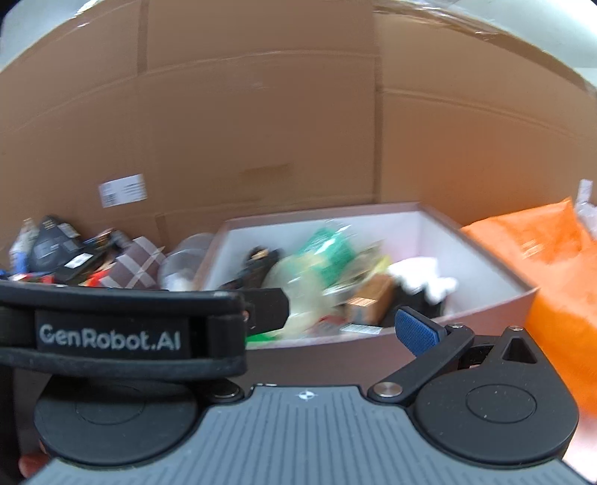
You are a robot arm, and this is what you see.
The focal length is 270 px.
**please estimate depth for the point at <159, 181>
Measure in inches. Reply in plain English.**
14.5 inches from the camera.

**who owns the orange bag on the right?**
can't tell from the photo

**Depth to the pink-rimmed box located at <336, 215>, please. Measure in inches. Reply in plain English.**
The depth is 16.4 inches.

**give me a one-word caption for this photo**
Clutter

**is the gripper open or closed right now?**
looks open

